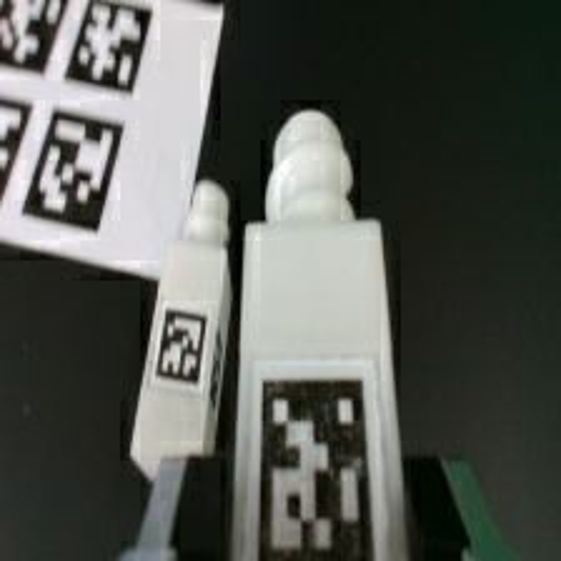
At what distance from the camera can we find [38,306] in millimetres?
214

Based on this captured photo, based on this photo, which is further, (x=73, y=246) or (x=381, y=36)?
(x=381, y=36)

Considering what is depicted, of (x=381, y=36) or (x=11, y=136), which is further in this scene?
(x=381, y=36)

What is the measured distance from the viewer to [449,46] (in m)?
0.272

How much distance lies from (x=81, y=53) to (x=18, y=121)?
0.145ft

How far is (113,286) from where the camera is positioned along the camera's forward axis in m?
0.218

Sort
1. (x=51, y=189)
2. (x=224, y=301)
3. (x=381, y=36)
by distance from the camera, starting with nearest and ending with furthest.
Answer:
1. (x=224, y=301)
2. (x=51, y=189)
3. (x=381, y=36)

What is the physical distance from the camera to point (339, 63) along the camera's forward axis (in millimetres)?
264

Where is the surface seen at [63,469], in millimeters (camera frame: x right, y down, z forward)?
(-108, 53, 194)

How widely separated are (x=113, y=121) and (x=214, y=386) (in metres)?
0.124

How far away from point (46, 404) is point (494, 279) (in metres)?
0.245

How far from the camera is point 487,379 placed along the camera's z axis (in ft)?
0.696

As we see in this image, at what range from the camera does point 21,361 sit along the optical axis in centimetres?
20.7

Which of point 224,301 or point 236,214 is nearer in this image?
point 224,301

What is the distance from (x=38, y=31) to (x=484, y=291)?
0.293 metres

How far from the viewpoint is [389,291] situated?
0.223 meters

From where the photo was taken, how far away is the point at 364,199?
0.780 ft

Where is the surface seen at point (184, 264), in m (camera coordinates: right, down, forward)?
(-0.048, -0.003, 0.190)

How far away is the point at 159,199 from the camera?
0.761ft

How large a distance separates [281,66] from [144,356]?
13.6 centimetres

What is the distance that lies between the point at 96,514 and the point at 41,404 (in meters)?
0.045

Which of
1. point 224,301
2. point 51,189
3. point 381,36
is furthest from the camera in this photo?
point 381,36

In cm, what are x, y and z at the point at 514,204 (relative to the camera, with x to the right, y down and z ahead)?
(13.9, -2.4, 24.0)
